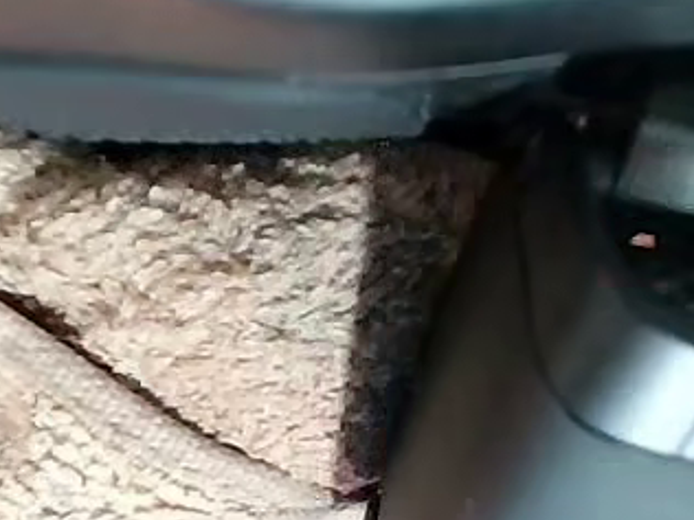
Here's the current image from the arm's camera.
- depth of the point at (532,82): 6.3 cm
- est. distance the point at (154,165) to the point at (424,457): 4.4 cm
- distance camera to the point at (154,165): 7.3 cm
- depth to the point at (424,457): 7.6 cm
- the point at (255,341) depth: 7.6 cm
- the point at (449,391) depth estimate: 7.3 cm
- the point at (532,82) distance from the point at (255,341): 3.9 cm
